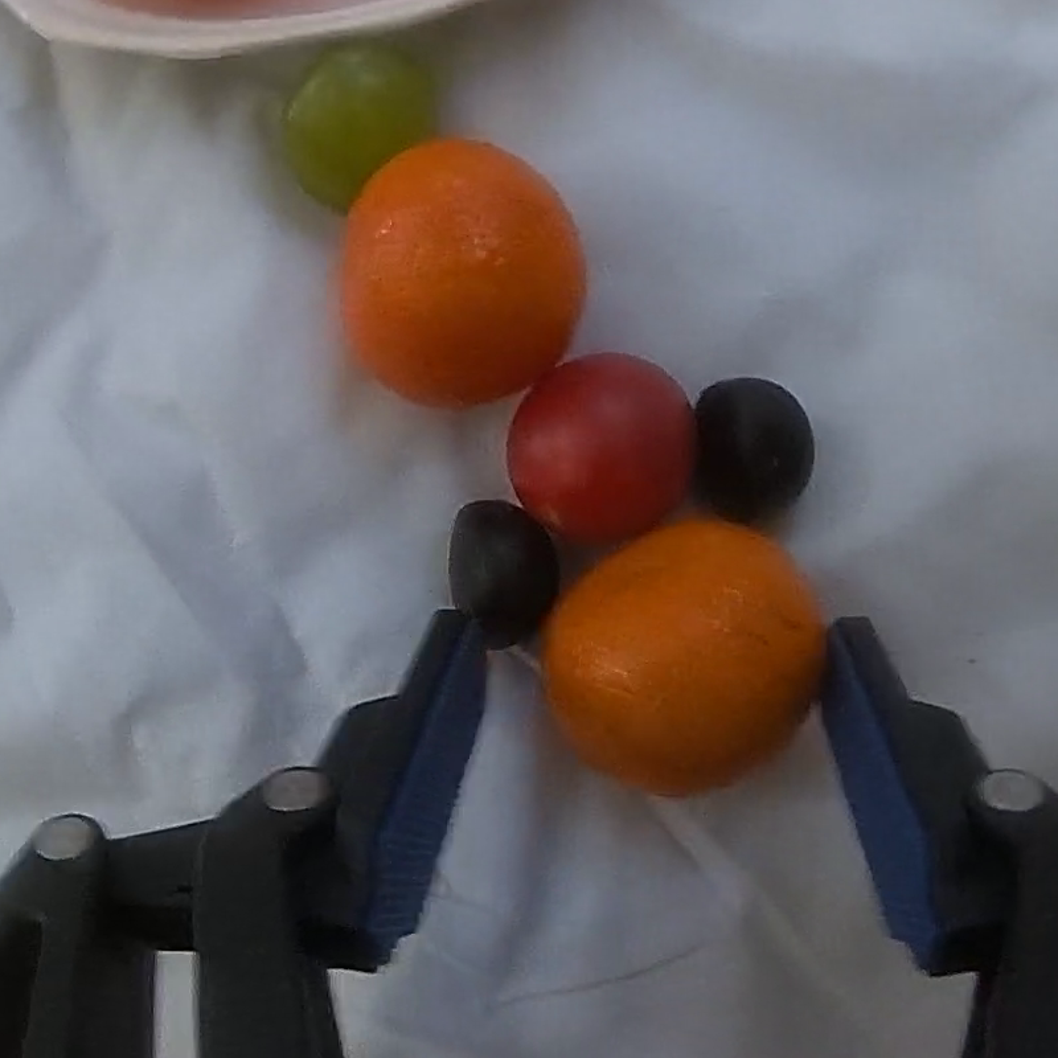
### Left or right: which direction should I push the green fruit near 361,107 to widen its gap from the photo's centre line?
left

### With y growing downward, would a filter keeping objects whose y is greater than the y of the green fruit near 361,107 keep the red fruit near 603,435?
yes

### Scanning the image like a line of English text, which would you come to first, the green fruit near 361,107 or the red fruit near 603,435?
the green fruit

